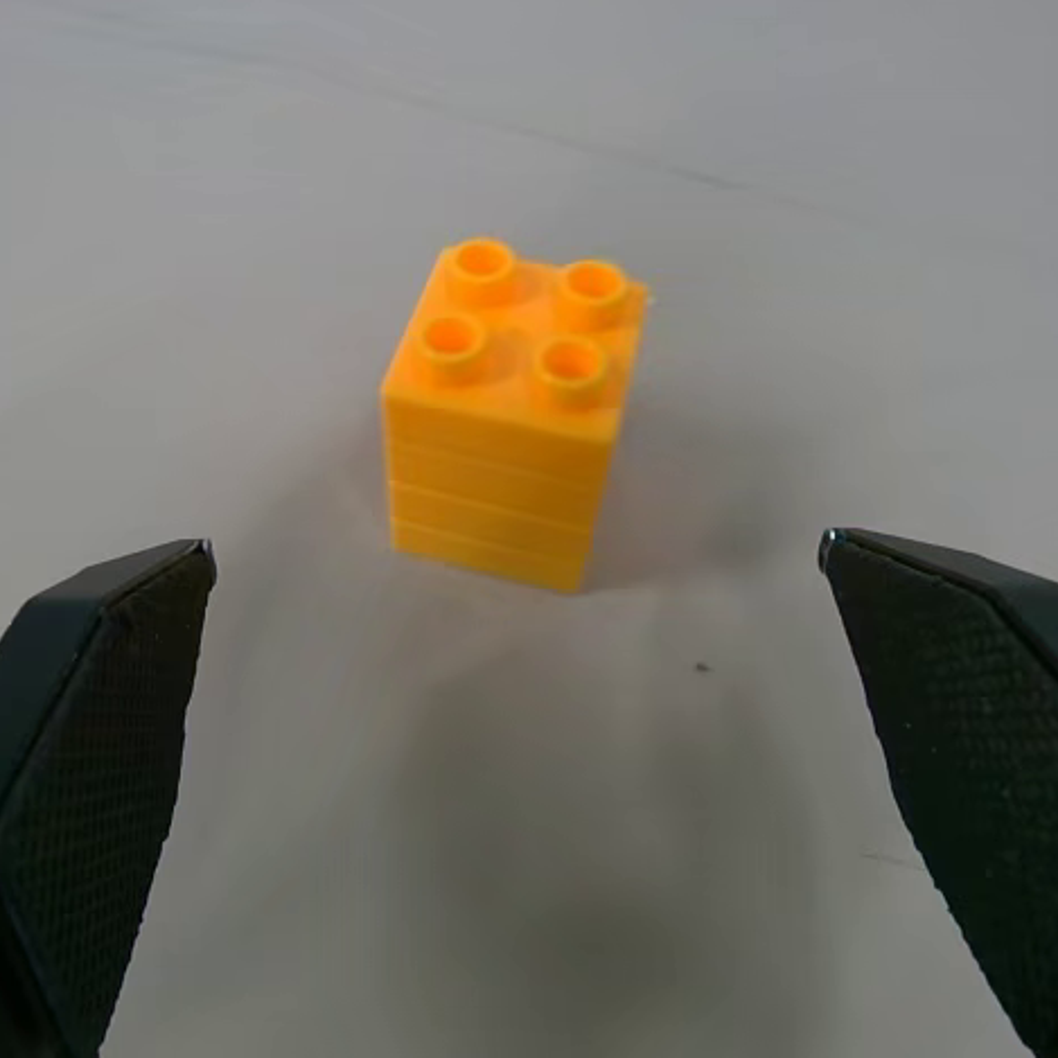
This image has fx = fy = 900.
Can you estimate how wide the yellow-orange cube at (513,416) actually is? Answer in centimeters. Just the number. 3.3
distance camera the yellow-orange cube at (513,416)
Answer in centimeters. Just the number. 12.0
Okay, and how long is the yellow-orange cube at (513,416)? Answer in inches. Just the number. 2.0
